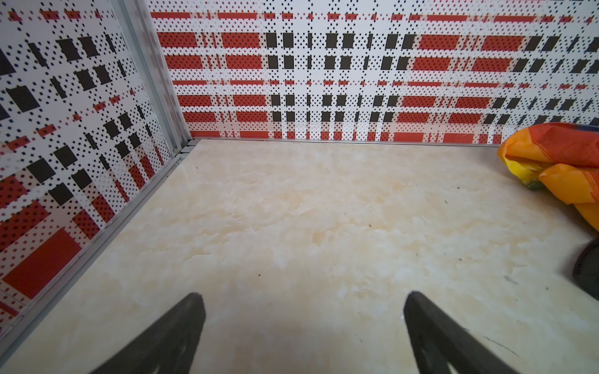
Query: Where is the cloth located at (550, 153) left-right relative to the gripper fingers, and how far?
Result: The side-to-side move that centers the gripper on the cloth located at (550, 153) is 36.0 cm to the right.
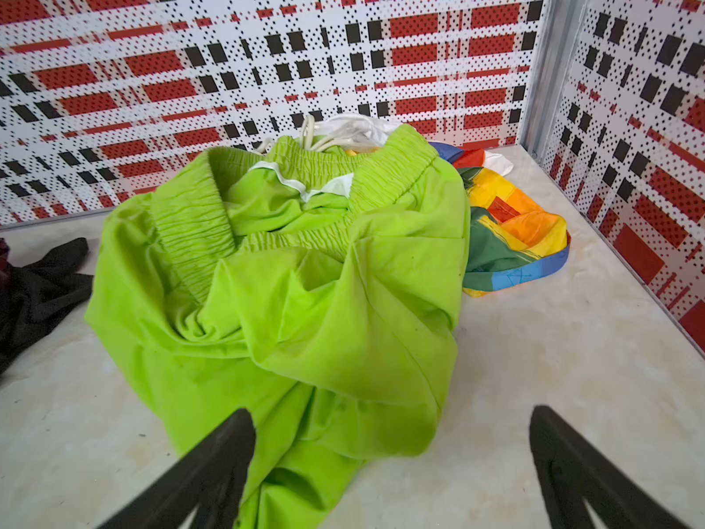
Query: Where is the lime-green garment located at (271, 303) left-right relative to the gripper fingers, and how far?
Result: The side-to-side move that centers the gripper on the lime-green garment located at (271, 303) is 7.0 cm to the left.
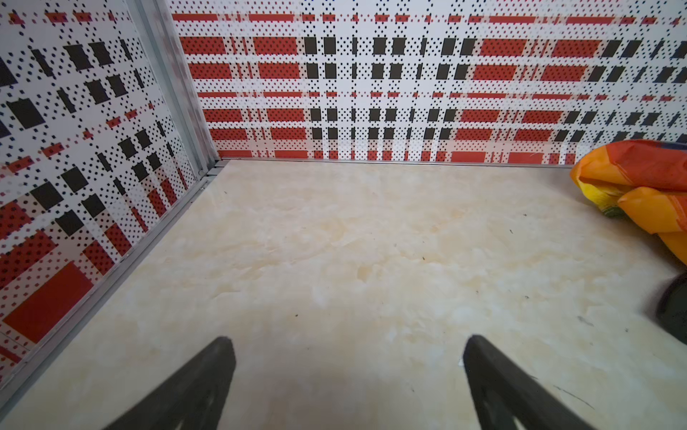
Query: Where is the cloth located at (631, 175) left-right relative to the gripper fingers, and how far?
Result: The side-to-side move that centers the gripper on the cloth located at (631, 175) is 36.0 cm to the right.
